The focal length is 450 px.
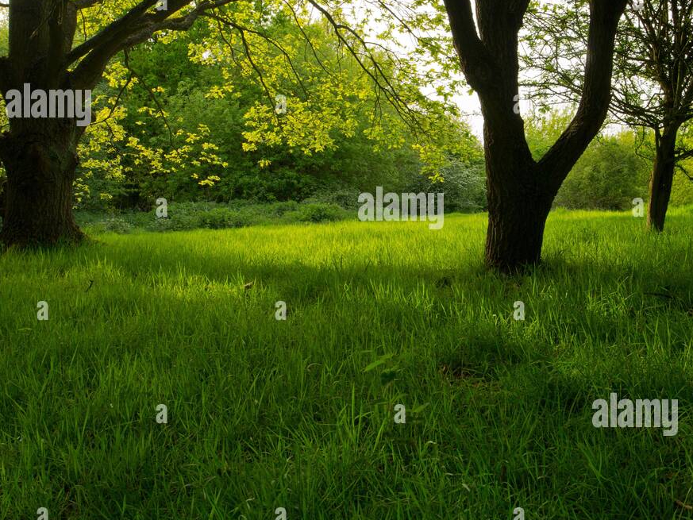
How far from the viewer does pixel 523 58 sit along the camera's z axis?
22.0 ft

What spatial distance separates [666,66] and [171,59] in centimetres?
2703

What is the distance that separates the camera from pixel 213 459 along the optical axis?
212 cm

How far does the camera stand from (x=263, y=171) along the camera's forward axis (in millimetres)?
24406

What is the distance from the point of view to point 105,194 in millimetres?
20857

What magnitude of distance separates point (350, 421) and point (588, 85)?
15.1 ft

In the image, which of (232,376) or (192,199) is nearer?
(232,376)

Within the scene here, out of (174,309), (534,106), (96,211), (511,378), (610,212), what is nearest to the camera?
(511,378)

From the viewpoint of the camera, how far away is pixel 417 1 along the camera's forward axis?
765cm

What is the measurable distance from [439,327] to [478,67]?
296 centimetres

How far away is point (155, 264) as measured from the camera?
22.1 ft

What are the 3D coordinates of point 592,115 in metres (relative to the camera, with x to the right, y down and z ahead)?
(2.78, -1.63, 4.73)

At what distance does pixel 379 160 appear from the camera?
26256mm

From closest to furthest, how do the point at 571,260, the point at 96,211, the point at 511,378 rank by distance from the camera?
the point at 511,378
the point at 571,260
the point at 96,211

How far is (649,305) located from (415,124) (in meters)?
4.99

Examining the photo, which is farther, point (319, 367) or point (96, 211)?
point (96, 211)

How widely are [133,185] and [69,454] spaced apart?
2558cm

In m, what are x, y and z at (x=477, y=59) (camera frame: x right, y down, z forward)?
(1.41, -2.15, 4.62)

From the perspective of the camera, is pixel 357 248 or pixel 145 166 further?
pixel 145 166

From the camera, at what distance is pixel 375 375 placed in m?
2.76

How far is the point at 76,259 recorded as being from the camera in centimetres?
697

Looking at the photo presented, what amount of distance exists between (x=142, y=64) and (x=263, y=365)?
2815 cm

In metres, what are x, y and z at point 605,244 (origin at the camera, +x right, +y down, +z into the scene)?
(3.62, -0.22, 5.89)
